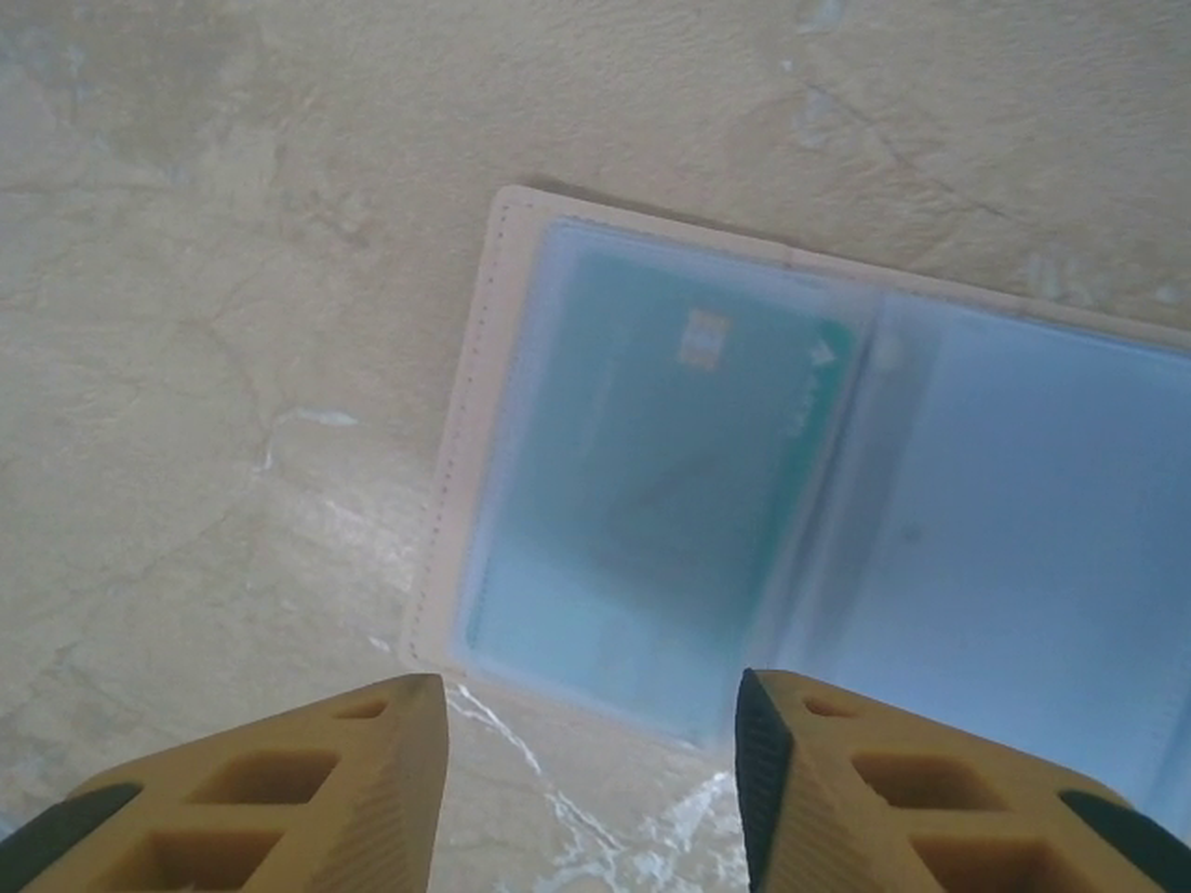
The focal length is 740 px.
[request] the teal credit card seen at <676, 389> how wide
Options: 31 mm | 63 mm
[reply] 63 mm
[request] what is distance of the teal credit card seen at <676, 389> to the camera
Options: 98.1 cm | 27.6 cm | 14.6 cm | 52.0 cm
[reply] 14.6 cm
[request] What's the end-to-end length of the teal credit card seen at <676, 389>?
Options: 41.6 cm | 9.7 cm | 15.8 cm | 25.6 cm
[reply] 9.7 cm
